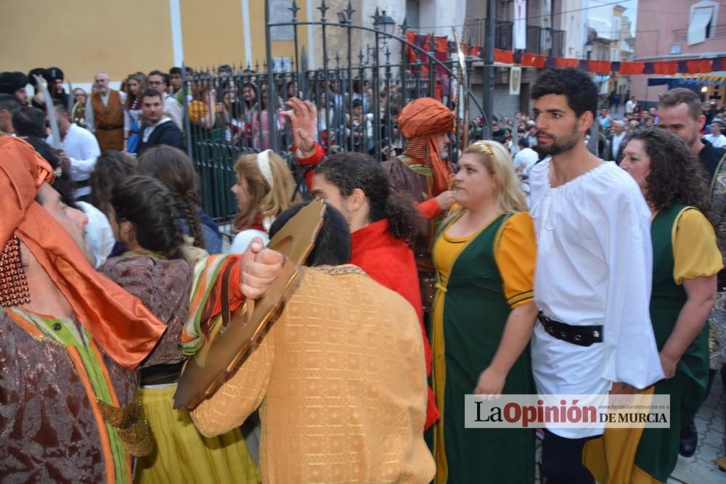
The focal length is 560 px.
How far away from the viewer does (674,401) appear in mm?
2840

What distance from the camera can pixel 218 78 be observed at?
595 cm

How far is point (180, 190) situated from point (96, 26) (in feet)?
38.5

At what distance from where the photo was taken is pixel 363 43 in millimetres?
14391

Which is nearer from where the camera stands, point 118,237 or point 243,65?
point 118,237

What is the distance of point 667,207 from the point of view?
9.11ft

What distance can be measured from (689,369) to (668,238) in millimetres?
703

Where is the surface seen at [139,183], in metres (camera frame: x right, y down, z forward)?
(-0.92, -0.24, 2.32)

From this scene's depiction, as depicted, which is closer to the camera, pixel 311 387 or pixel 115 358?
pixel 311 387

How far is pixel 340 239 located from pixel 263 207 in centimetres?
174

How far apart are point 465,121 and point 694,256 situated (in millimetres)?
2067

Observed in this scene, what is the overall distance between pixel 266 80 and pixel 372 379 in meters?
4.33

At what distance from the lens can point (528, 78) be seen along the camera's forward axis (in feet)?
80.3

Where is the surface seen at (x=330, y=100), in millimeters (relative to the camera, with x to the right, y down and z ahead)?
(-333, -1461, 5793)

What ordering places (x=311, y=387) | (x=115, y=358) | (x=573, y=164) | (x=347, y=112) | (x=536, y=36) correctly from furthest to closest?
1. (x=536, y=36)
2. (x=347, y=112)
3. (x=573, y=164)
4. (x=115, y=358)
5. (x=311, y=387)

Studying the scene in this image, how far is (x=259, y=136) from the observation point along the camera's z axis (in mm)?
5754

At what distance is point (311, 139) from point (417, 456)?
2.21 m

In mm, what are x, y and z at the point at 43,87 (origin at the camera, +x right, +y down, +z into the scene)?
(-3049, -1478, 5363)

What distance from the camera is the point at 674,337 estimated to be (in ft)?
8.68

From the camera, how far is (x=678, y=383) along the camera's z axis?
9.30ft

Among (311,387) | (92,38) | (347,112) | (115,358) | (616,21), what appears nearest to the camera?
(311,387)

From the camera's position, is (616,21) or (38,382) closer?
(38,382)

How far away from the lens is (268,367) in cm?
147
